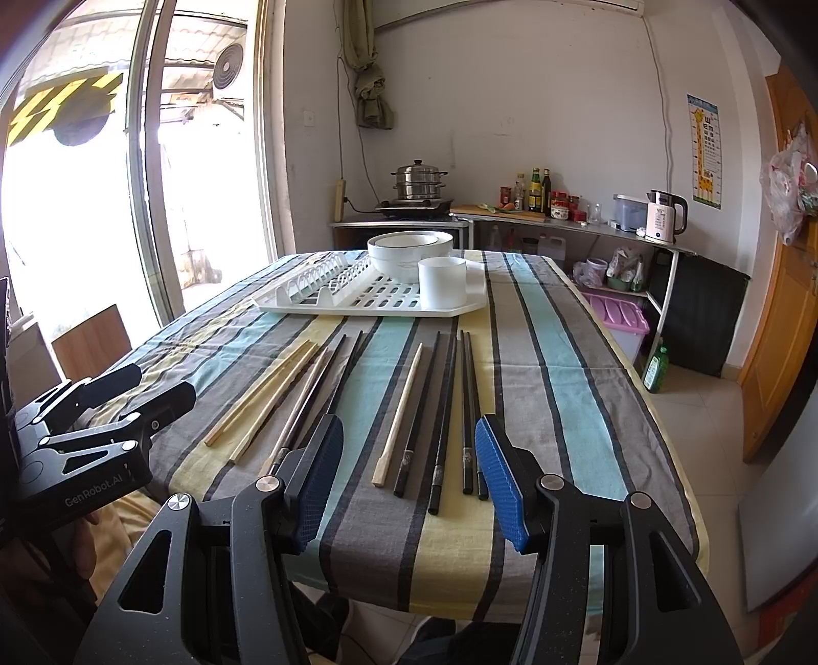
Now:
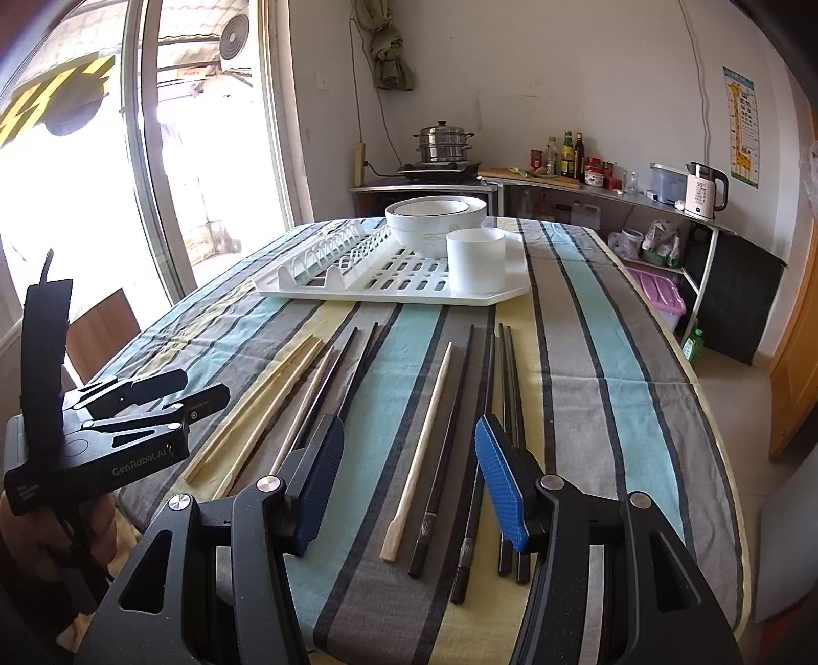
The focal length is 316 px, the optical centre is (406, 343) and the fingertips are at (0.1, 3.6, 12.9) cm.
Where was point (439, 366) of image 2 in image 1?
[412, 359]
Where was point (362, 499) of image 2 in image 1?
[356, 446]
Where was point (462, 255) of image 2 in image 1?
[430, 277]
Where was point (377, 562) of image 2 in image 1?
[369, 488]
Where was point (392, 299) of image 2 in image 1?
[374, 313]
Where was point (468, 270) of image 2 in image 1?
[435, 289]
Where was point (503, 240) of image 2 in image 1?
[464, 266]
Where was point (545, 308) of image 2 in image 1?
[499, 318]
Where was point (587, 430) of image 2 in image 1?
[529, 400]
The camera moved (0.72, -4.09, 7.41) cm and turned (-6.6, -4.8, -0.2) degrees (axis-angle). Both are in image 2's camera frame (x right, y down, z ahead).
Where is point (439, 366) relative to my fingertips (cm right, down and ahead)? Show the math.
Same point in image 1: (412, 359)
Lens distortion: small
With the camera's turn undone = (412, 359) rotated by (6.6, 4.8, 0.2) degrees = (439, 323)
Parallax in y = 323 − 366 = -43 px
Pixels from centre = 323 − 343 = -20 px
Depth = (focal length × move down − pixels from centre × move ahead) ÷ parallax = (316 × (-4.09) − (-20) × 7.41) ÷ (-43) = (-1292.44 − (-148.2)) ÷ (-43) = -1144.24 ÷ (-43) = 26.6 cm
Right of the camera = (x − centre x) × depth ÷ focal length = (439 − 406) × 26.6 ÷ 316 = 2.8 cm
Down from the camera = (y − centre y) × depth ÷ focal length = (366 − 343) × 26.6 ÷ 316 = 1.9 cm
From the fingertips = (right, down, depth) − fingertips = (2.8, 1.9, 26.6) − (0.1, 3.6, 12.9) = (2.7, -1.7, 13.7) cm
Would the fingertips close on that exact spot? no
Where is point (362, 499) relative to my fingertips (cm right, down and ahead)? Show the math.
Same point in image 1: (356, 446)
Lens distortion: too large to triangulate
Depth by eye ≈ 17.2 cm
Right of the camera ≈ -2.7 cm
Down from the camera ≈ 9.4 cm
From the fingertips = (right, down, depth) − fingertips = (-2.7, 9.4, 17.2) − (0.1, 3.6, 12.9) = (-2.8, 5.8, 4.3) cm
Would the fingertips close on that exact spot? no
